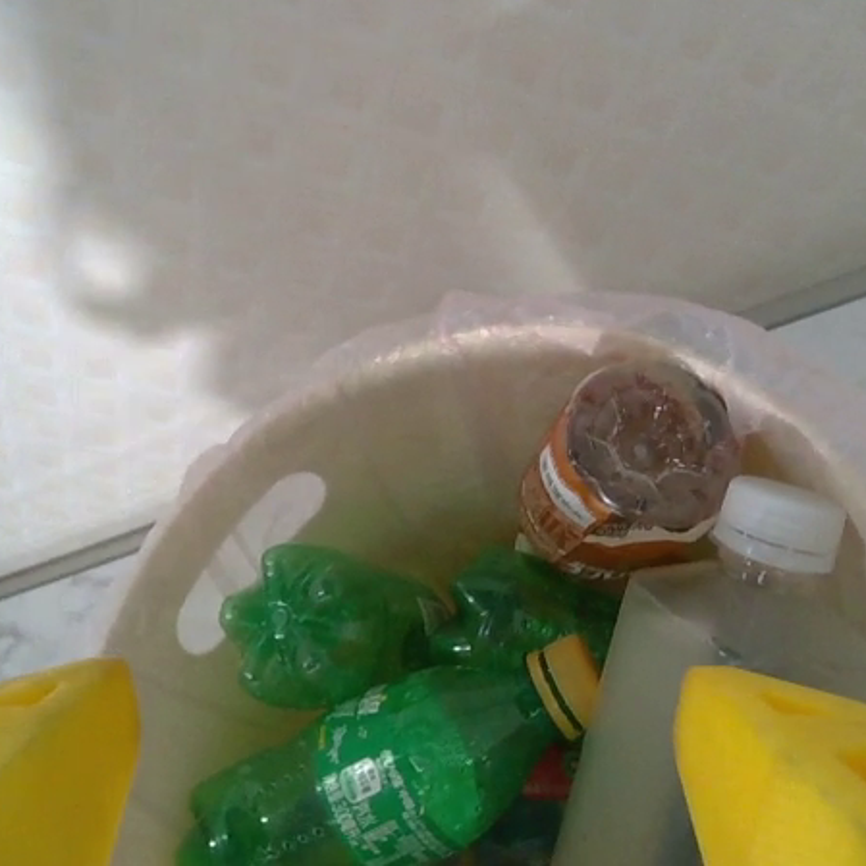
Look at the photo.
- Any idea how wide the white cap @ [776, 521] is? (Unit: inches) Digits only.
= 0.9
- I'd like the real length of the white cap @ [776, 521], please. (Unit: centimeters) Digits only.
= 3.1
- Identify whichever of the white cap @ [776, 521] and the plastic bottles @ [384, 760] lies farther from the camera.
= plastic bottles
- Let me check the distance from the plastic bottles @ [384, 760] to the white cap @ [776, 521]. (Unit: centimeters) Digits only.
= 13.9
